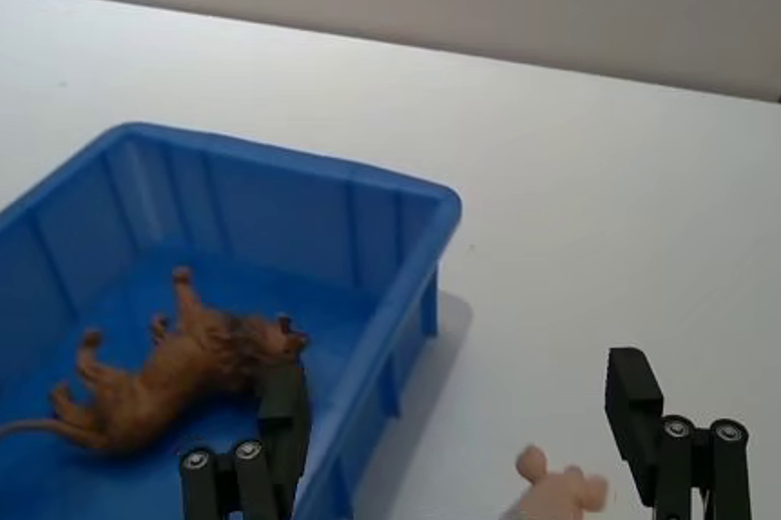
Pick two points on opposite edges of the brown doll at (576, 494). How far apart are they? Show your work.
True span ≈ 2.6 cm
Edges: (532, 485), (604, 501)
Span in pixels = √((604 - 532)² + (501 - 485)²) = 74 px
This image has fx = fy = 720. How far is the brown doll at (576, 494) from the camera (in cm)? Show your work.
Depth = focal length · true span / span in pixels = 720 · 2.6 / 74 = 25.3 cm
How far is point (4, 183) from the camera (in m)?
0.43
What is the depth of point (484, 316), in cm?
35.5
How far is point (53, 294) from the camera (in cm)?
31.7
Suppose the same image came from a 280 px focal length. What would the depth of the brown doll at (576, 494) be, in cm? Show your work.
Depth = focal length · true span / span in pixels = 280 · 2.6 / 74 = 9.8 cm
